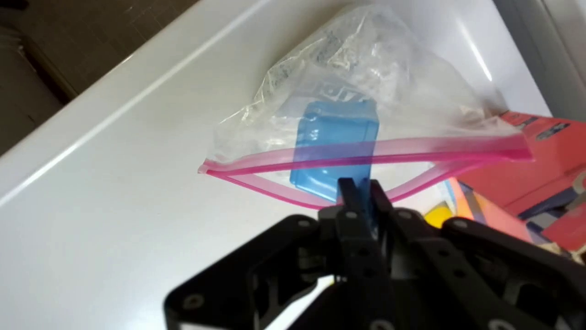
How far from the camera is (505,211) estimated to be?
0.214 m

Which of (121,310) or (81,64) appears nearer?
(121,310)

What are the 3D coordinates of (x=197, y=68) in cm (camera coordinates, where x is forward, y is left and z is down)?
(35.4, 10.3, -10.3)

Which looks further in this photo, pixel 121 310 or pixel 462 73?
pixel 121 310

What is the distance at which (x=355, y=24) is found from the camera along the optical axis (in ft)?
1.034

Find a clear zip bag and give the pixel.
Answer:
(393, 96)

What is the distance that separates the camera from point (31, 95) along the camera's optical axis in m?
1.144

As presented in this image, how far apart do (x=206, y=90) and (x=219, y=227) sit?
157 millimetres

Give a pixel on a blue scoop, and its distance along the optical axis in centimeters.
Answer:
[324,177], 17.4 centimeters

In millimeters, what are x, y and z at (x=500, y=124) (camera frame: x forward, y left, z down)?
(335, -204, -42)

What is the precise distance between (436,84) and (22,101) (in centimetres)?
127.5

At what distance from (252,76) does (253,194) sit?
0.429 feet

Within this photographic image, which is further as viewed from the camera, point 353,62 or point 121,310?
point 121,310

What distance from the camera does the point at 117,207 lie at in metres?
0.382

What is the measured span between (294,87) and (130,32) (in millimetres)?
1121

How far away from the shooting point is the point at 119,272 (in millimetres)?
401

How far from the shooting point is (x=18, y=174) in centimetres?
36.4

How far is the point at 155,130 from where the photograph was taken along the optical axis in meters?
0.363

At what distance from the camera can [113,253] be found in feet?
1.296
